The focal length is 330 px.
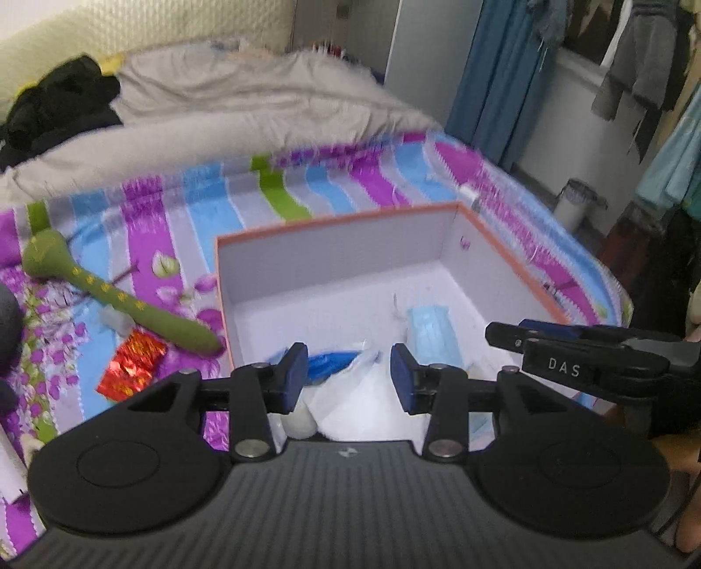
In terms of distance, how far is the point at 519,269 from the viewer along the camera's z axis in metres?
0.356

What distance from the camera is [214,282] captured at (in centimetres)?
43.5

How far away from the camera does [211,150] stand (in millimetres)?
561

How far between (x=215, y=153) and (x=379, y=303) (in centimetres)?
42.2

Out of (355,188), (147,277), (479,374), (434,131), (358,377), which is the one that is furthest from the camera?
(434,131)

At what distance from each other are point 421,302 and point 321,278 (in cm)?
14.6

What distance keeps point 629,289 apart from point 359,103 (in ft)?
4.899

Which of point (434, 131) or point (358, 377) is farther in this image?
point (434, 131)

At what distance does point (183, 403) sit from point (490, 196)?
72.1cm

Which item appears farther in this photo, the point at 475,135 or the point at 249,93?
the point at 475,135

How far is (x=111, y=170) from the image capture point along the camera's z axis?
47.5cm

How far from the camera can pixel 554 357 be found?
163 millimetres

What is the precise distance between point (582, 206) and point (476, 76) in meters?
1.148

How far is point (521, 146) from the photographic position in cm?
192.0

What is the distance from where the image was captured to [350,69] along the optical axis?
105.0 centimetres

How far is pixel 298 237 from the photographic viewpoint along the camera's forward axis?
0.384 m

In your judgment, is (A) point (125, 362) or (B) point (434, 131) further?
(B) point (434, 131)

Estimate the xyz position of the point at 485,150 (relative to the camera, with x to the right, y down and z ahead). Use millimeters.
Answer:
(964, -879, 2055)

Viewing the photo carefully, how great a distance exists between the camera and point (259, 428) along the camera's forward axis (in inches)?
2.56

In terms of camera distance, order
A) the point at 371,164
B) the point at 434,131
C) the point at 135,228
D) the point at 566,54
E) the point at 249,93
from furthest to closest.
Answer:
the point at 566,54
the point at 434,131
the point at 249,93
the point at 371,164
the point at 135,228

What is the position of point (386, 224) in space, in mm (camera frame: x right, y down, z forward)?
(48, -67, 425)

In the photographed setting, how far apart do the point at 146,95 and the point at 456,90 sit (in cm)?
206.6

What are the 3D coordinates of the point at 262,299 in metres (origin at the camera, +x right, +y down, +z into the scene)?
(-0.118, 0.033, 0.434)
